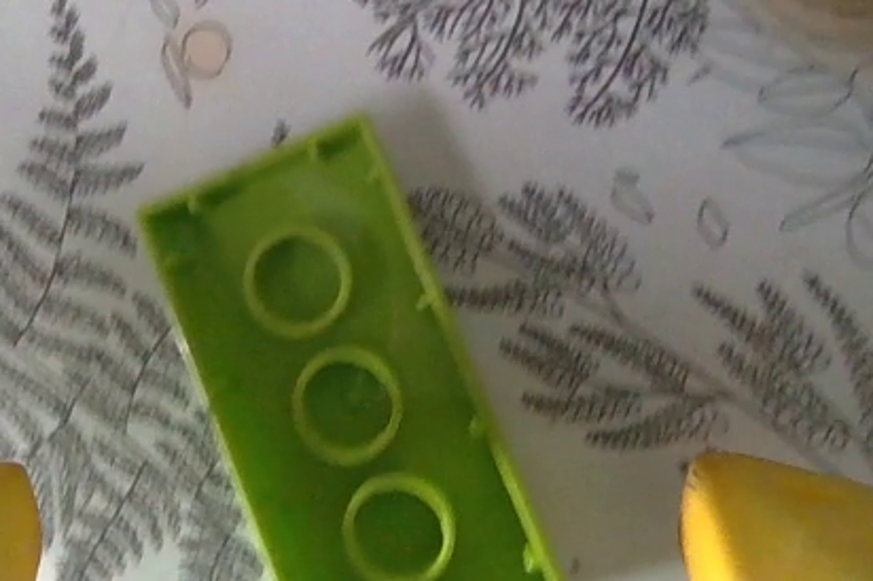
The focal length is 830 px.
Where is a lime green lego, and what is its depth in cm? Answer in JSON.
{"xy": [382, 493], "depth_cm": 9.9}
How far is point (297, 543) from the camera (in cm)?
9.9
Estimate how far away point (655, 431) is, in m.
0.105
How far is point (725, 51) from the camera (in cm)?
10.7
